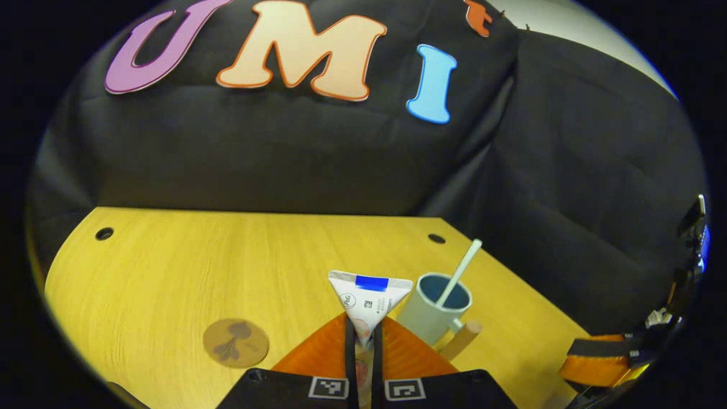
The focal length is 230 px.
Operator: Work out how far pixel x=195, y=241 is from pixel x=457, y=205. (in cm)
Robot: around 80.6 cm
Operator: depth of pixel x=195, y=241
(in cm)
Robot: around 33.7 cm
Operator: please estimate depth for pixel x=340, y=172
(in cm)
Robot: around 55.6 cm
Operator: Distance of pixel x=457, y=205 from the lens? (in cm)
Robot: around 79.8 cm
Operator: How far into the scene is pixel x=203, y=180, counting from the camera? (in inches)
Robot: around 16.3 in
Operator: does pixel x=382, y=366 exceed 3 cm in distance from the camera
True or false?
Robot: true
